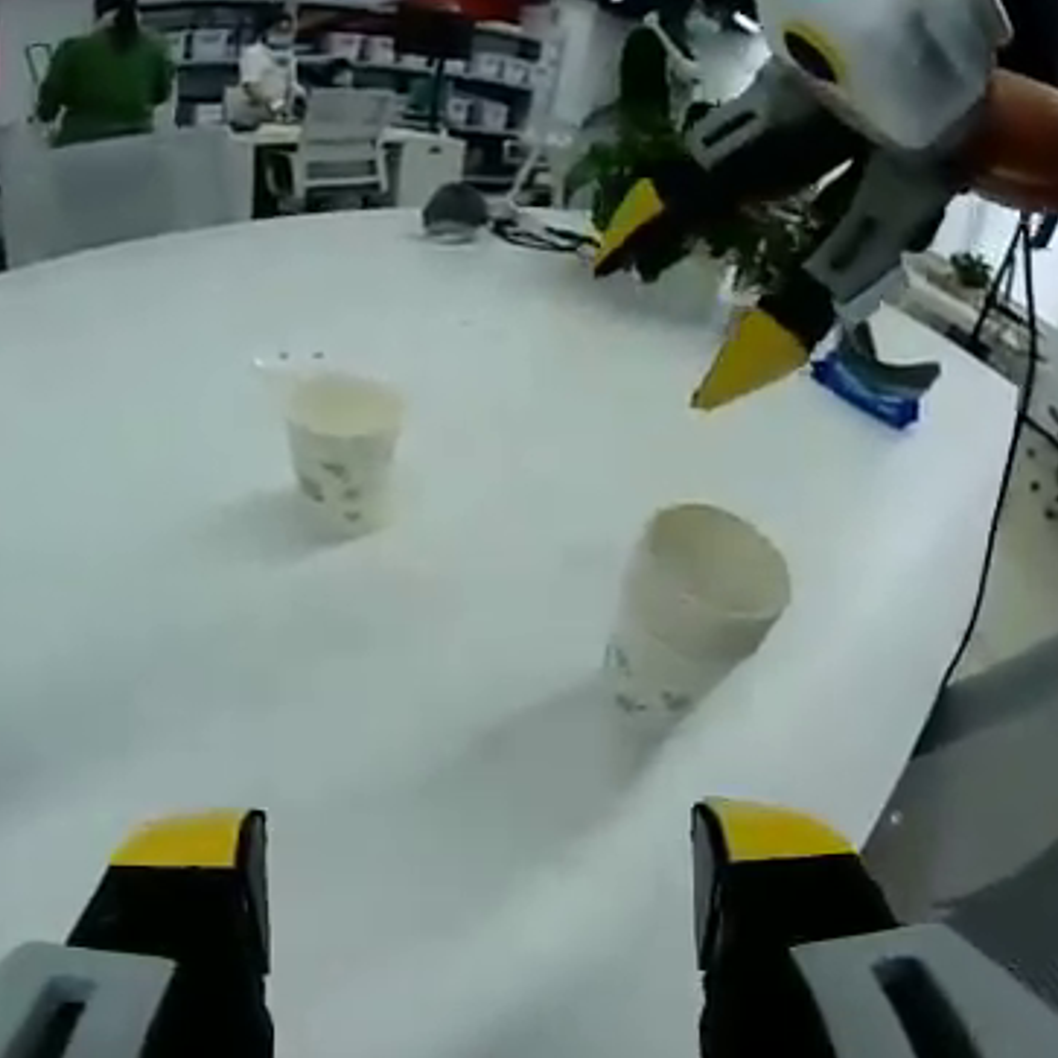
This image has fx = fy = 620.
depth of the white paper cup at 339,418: 35.9 centimeters
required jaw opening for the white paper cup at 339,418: 6.1 centimeters
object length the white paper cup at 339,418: 9.8 centimeters
